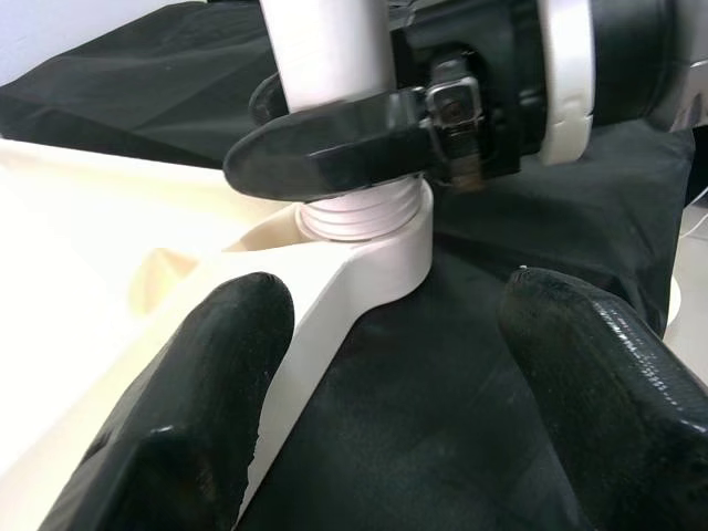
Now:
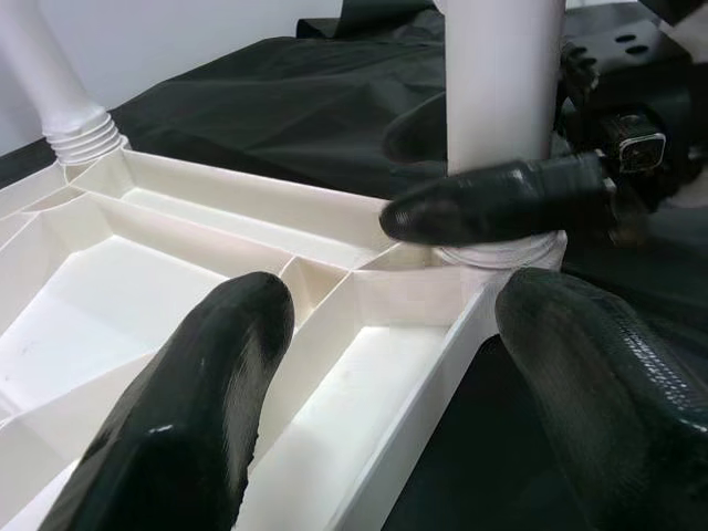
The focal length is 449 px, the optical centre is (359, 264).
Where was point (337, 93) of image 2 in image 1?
[239, 62]
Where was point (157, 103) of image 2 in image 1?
[43, 81]
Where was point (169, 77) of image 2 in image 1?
[61, 52]
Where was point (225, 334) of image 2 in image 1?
on the gripper
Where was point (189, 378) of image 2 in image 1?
on the gripper
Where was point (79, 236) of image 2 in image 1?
out of view
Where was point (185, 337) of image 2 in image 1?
on the gripper
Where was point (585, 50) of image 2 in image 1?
out of view
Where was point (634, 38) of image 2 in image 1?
out of view
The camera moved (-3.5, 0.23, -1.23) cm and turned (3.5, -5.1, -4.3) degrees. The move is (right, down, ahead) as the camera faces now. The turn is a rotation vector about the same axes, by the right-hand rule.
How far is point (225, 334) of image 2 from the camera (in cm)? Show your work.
Match in image 1: it moves with the camera, so can't triangulate
Depth: about 7.0 cm
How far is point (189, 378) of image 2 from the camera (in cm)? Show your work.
Match in image 1: it moves with the camera, so can't triangulate
Depth: about 6.0 cm
